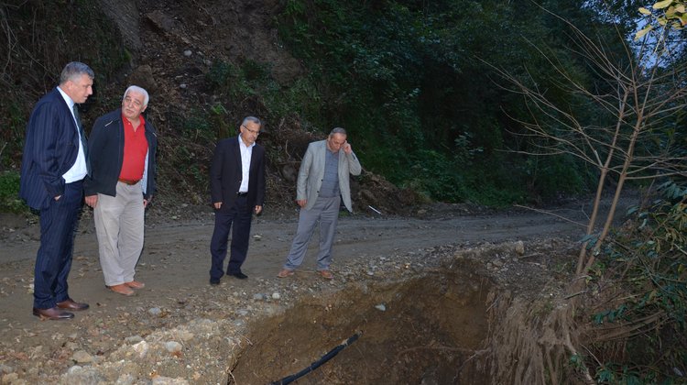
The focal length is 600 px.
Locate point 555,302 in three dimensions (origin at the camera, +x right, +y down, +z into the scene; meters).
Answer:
(2.68, 1.38, 7.51)

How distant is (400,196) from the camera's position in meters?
14.3

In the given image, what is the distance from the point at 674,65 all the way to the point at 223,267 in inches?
241

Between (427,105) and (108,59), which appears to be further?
(427,105)

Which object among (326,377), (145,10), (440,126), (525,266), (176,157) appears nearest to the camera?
(326,377)

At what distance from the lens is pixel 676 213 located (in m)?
5.80

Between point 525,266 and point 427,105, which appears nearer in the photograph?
point 525,266

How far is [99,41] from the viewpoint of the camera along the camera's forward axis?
1198cm

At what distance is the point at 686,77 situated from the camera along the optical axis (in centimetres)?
642

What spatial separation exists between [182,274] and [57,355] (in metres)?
2.50

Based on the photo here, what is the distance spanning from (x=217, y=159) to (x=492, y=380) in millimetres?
4226

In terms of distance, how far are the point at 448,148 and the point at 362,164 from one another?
476cm

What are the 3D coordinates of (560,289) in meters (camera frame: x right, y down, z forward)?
(2.95, 1.31, 8.10)

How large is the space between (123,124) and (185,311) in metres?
1.99

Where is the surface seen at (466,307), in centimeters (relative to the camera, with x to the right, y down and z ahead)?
(173, 162, 838)

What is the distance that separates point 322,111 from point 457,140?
4729 millimetres

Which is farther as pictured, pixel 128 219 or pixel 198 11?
pixel 198 11

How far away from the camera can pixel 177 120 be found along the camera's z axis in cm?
1241

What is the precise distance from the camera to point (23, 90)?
1029cm

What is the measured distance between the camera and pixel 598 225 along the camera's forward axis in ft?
46.5

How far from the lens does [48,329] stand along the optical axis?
5.13 meters

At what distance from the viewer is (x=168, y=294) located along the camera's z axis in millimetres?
6484

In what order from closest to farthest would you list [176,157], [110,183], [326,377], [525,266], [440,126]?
[110,183], [326,377], [525,266], [176,157], [440,126]
